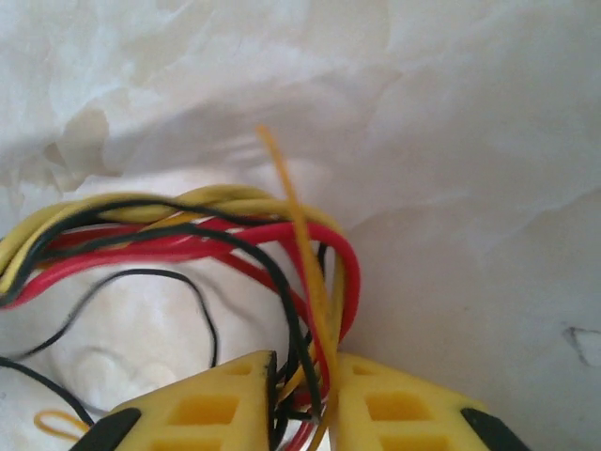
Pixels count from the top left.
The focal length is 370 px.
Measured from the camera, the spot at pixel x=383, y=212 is 8 centimetres away.
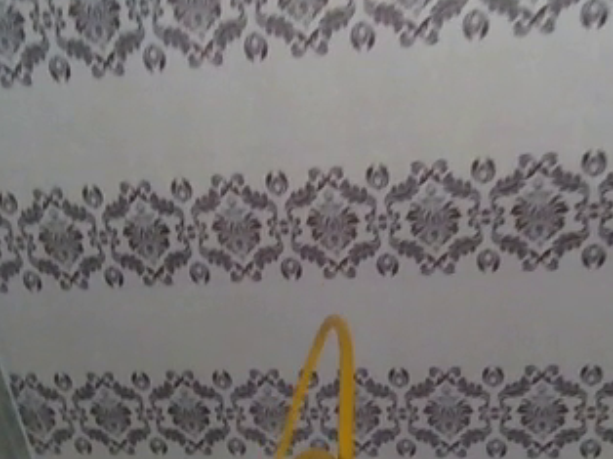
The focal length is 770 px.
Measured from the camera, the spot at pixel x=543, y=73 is 40 centimetres away.
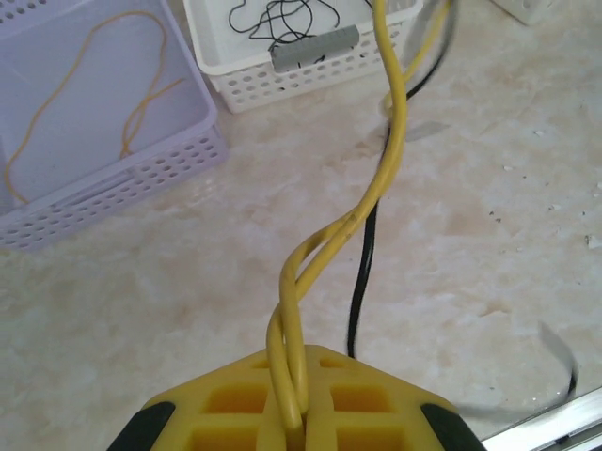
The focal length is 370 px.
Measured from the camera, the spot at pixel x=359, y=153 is 38 centimetres away.
